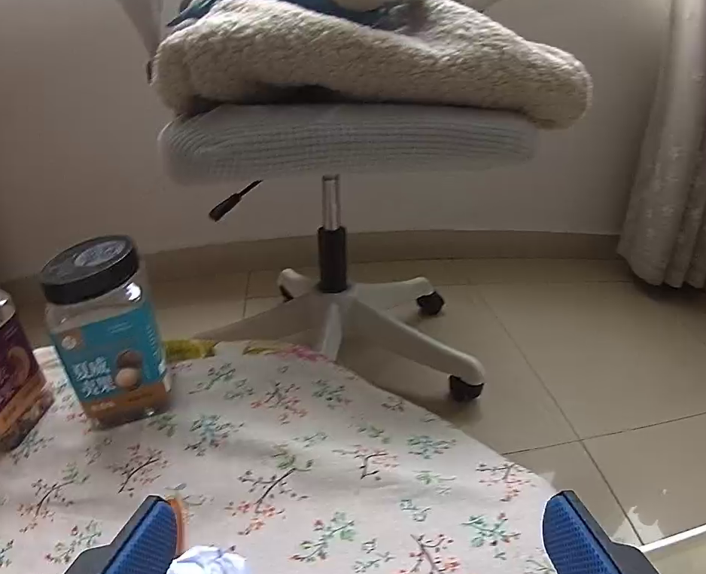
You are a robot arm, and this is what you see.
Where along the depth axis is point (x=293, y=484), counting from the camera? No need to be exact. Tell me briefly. 13 inches.
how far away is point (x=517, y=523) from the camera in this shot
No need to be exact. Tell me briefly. I'd estimate 12 inches.
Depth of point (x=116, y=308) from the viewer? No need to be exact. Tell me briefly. Around 14 inches.
